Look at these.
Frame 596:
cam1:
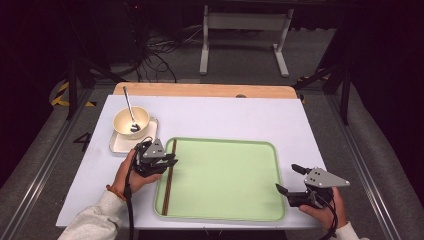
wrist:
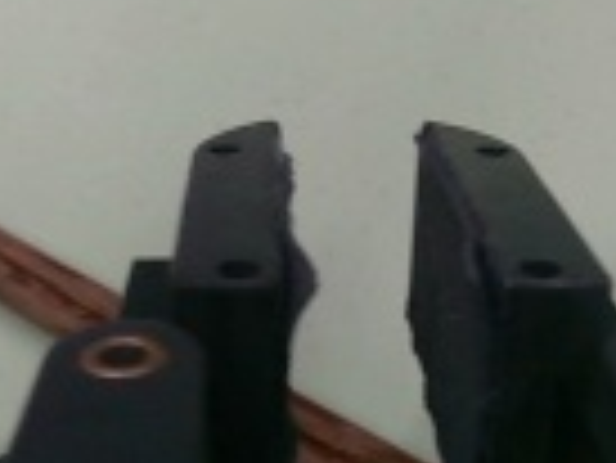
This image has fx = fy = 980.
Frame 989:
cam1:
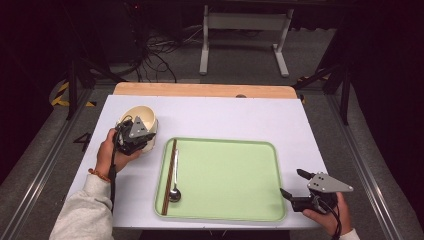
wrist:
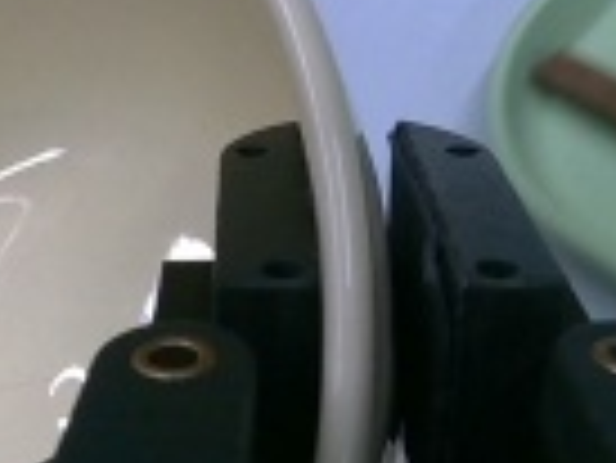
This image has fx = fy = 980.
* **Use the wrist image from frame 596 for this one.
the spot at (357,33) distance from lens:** 17.5 cm
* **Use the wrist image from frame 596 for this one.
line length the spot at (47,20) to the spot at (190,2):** 2.7 cm
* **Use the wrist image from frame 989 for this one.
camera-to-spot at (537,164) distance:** 18.4 cm
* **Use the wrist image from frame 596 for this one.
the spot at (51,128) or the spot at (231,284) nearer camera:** the spot at (231,284)
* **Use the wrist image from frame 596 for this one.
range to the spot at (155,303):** 8.8 cm
